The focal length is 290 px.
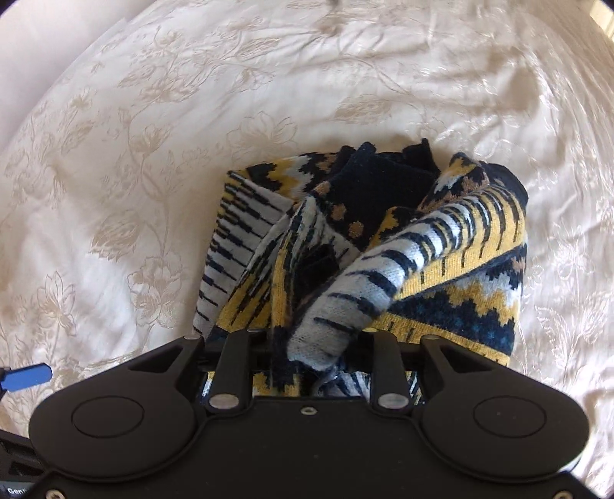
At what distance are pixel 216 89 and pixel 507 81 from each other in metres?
0.373

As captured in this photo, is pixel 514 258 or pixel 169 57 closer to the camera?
pixel 514 258

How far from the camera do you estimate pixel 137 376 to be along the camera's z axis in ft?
0.192

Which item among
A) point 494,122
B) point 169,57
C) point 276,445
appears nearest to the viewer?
point 276,445

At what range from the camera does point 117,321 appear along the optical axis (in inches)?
7.92

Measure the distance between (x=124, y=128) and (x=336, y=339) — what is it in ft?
1.068

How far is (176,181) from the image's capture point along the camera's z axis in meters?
0.233

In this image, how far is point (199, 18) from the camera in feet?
1.100

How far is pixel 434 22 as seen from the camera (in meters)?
0.316

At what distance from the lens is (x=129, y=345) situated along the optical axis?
19.6cm

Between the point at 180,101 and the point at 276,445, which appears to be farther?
the point at 180,101

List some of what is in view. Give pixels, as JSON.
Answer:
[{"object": "sweater", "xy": [384, 246]}]

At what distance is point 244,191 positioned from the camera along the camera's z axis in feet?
0.691

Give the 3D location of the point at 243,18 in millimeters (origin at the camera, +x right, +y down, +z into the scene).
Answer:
(-102, -360, 323)

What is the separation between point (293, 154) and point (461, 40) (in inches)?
13.85

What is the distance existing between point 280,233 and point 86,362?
215mm

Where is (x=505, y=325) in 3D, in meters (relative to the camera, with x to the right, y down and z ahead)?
(0.121, 0.045, 0.144)

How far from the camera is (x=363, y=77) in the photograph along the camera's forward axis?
0.262 metres
